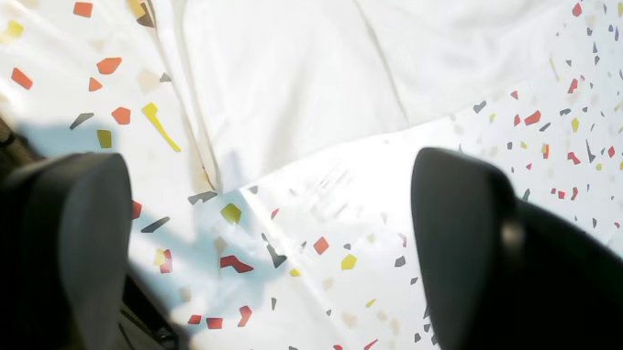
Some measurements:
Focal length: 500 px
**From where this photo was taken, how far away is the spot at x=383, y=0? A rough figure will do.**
Approx. 33 cm

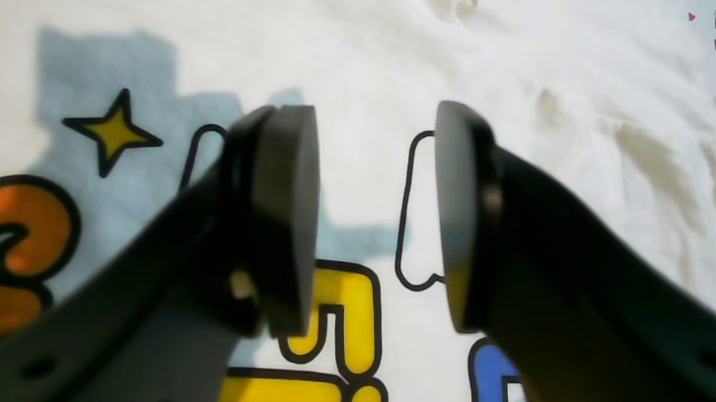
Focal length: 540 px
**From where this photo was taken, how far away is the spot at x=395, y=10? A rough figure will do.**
Approx. 24 cm

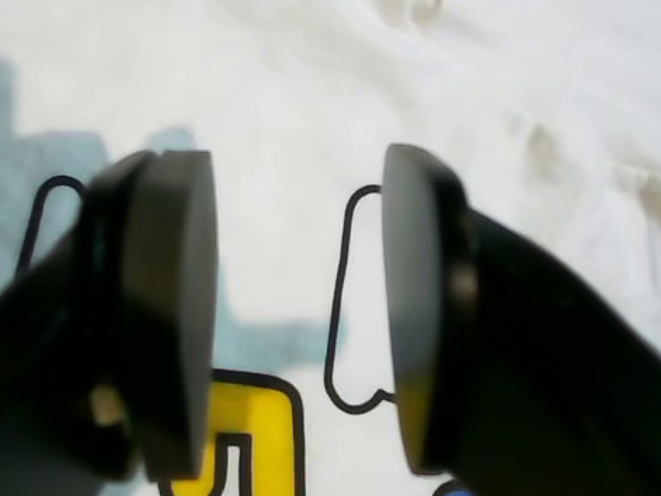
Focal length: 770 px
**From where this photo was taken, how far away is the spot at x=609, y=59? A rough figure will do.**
Approx. 30 cm

